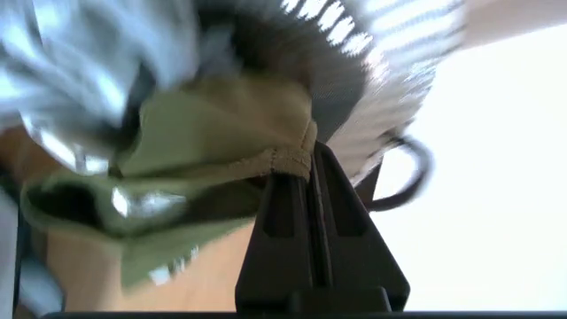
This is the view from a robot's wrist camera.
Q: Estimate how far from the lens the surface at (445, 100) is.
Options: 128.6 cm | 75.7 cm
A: 75.7 cm
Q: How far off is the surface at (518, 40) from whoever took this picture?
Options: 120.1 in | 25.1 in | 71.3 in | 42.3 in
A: 25.1 in
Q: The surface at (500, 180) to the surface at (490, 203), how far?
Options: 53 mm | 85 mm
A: 53 mm
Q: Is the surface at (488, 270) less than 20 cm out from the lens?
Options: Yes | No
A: No
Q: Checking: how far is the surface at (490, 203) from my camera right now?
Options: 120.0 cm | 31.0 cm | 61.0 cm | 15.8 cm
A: 61.0 cm
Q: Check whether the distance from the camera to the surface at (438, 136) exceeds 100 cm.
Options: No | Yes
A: No
